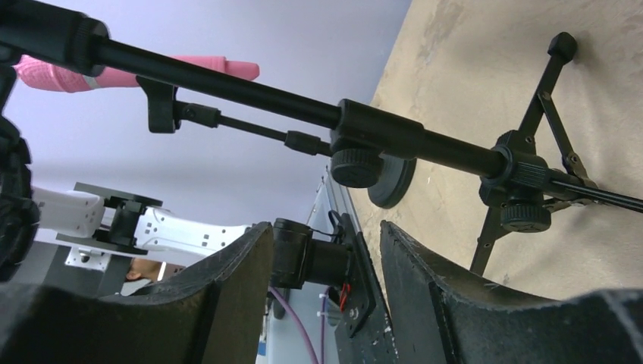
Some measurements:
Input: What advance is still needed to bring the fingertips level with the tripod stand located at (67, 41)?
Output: 1.5 inches.
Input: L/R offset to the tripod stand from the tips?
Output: Left 3.6 inches.
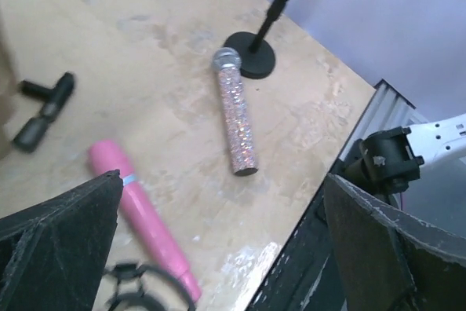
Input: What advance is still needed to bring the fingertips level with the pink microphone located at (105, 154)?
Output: 7.2 inches.
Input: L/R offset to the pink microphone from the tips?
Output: Left 6.6 inches.
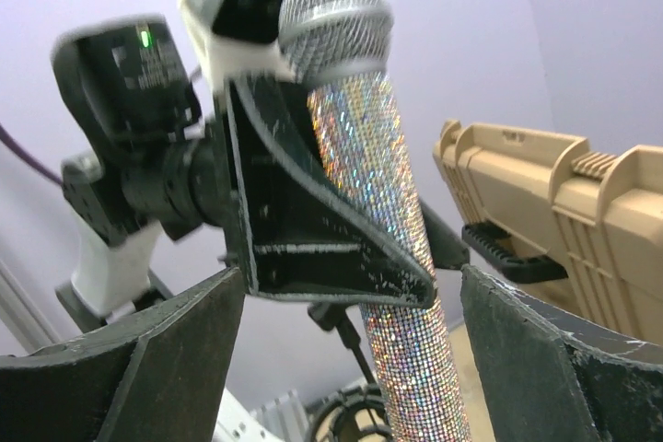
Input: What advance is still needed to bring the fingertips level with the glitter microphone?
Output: 3.1 inches.
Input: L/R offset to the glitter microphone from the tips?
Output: Left 0.2 inches.
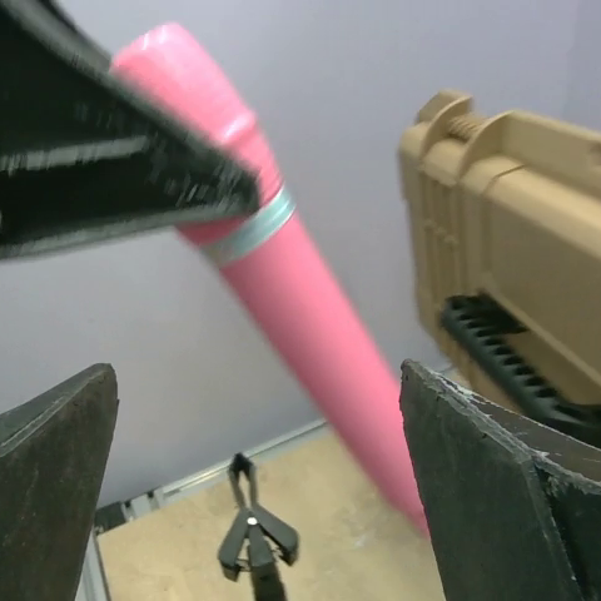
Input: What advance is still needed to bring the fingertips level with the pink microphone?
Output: 2.0 inches.
